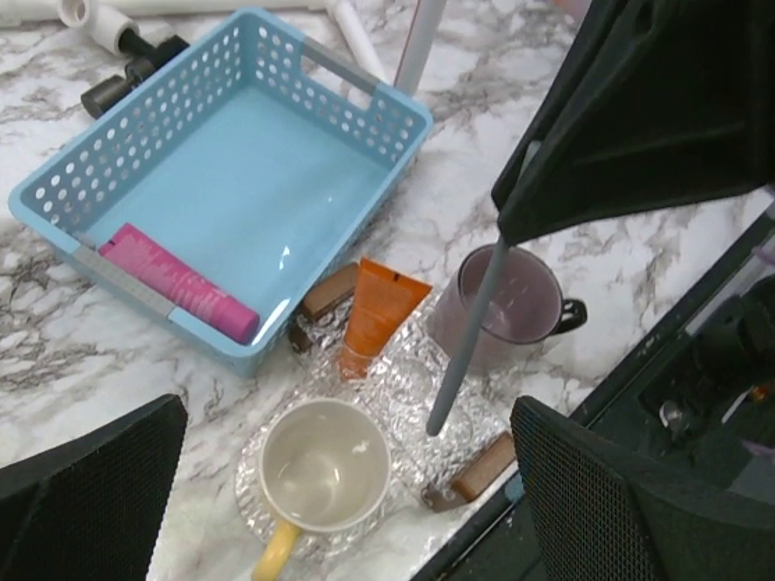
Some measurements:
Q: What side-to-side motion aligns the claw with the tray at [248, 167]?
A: Compared with the fingertips, the tray at [248, 167] sits off to the side by 11.3 centimeters to the left.
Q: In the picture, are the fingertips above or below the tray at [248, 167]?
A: In the picture, the fingertips are below the tray at [248, 167].
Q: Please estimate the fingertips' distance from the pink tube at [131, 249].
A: The distance separating the pink tube at [131, 249] from the fingertips is 37.6 centimeters.
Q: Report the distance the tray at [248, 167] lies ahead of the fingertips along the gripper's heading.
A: The along-axis distance from the fingertips to the tray at [248, 167] works out to 38.5 centimeters.
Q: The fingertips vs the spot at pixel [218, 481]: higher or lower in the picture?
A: In the picture, the fingertips appear higher than the spot at pixel [218, 481].
